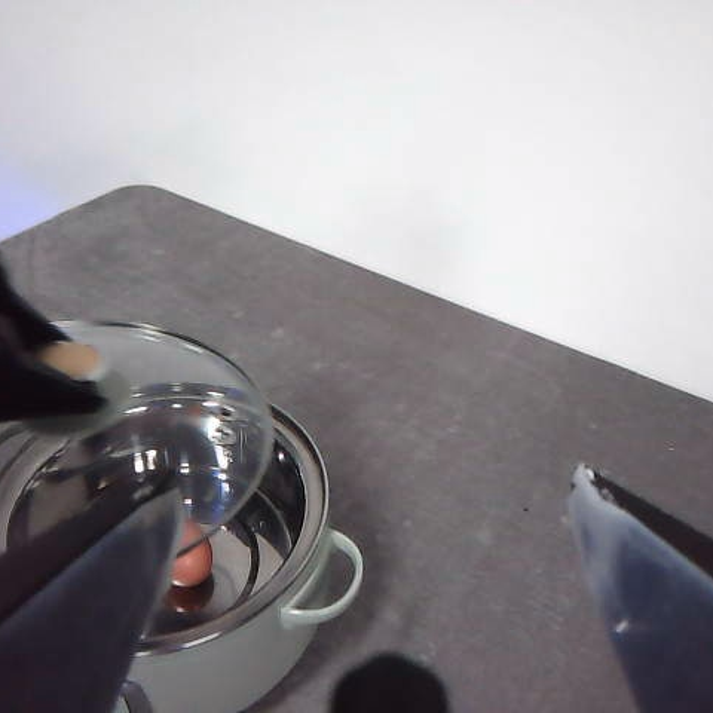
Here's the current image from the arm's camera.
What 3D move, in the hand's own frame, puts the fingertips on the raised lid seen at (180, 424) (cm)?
Go 15.9 centimetres left, 17.6 centimetres down and 36.9 centimetres forward.
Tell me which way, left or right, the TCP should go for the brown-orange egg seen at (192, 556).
Hmm, left.
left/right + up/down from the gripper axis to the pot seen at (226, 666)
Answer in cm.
In gripper coordinates, pointing the fingers straight at the pot seen at (226, 666) calls for a shift of 9.5 centimetres left and 26.5 centimetres down.
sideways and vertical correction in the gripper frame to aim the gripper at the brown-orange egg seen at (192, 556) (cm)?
You'd move 14.5 centimetres left and 26.4 centimetres down.
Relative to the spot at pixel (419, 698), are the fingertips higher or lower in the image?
In the image, the fingertips appear higher than the spot at pixel (419, 698).
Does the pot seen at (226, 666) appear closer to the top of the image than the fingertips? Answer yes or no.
No.
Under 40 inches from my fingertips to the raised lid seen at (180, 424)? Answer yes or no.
yes
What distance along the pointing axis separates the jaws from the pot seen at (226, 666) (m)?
0.209 metres.
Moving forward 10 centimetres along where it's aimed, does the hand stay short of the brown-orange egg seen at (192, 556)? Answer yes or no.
yes
